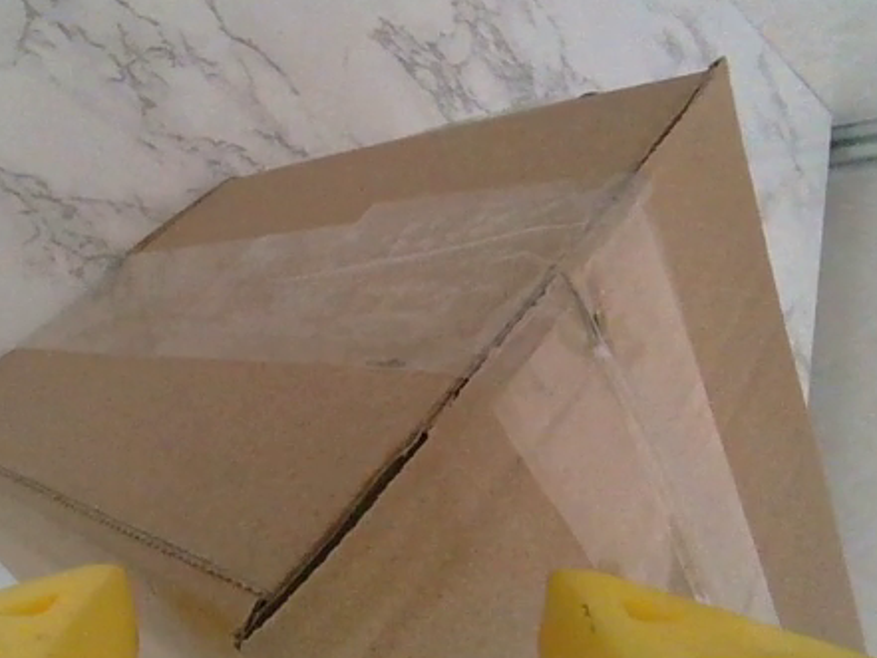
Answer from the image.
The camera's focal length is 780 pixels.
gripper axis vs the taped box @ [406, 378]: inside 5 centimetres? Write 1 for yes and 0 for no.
1
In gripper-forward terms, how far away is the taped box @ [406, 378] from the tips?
27 millimetres
